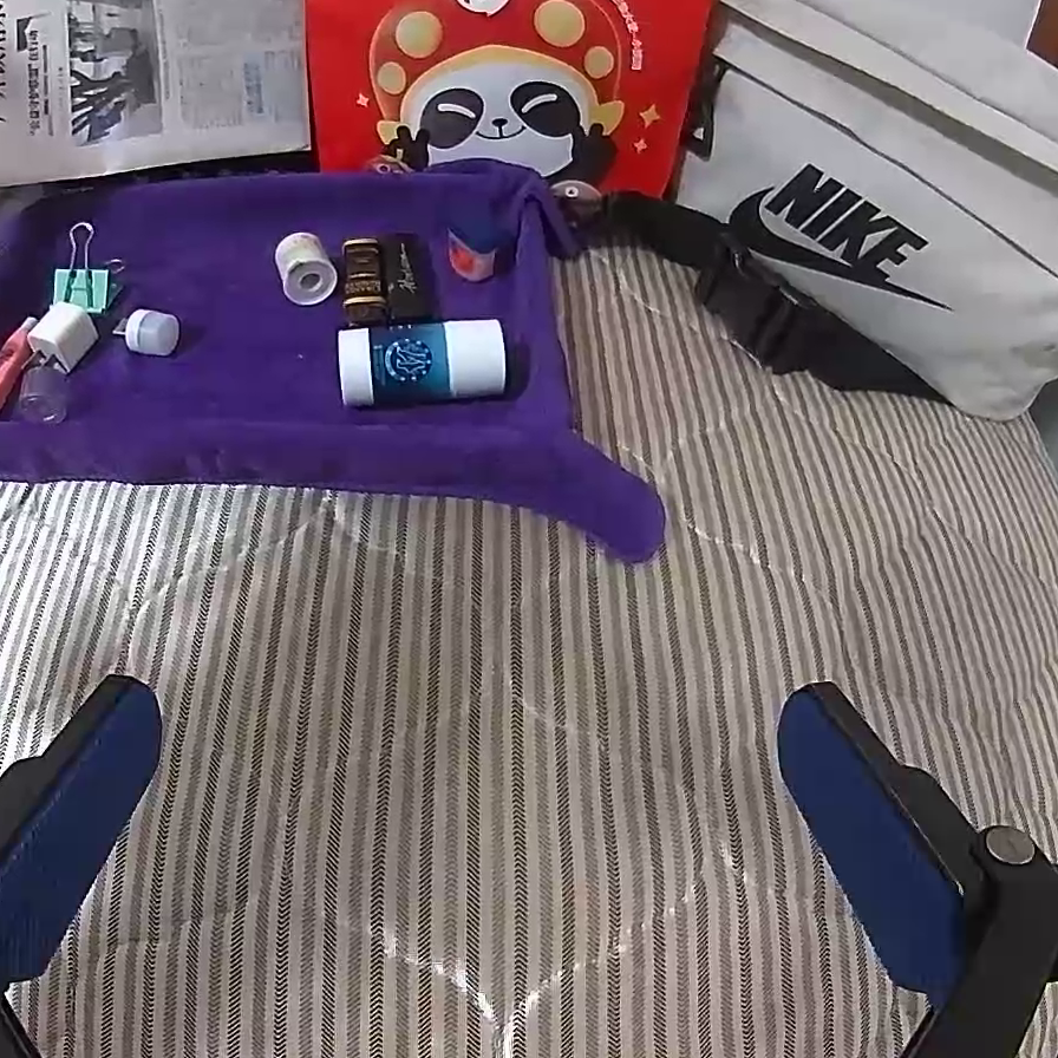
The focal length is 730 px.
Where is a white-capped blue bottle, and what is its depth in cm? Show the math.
Location: (426, 361)
Opposite edges: (339, 369), (506, 357)
Span in the image = √((506 - 339)² + (369 - 357)²) = 167 px
True span ≈ 7.4 cm
Distance from the camera = focal length · true span / span in the image = 730 · 7.4 / 167 = 32.3 cm
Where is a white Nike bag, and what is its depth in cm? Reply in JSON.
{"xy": [938, 185], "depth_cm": 29.8}
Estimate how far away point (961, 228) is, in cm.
29.9
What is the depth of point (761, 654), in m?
0.274
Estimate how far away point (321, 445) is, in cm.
28.8
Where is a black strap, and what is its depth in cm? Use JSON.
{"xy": [766, 313], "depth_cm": 36.2}
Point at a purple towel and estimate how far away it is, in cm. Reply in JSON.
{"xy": [117, 425], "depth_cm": 28.8}
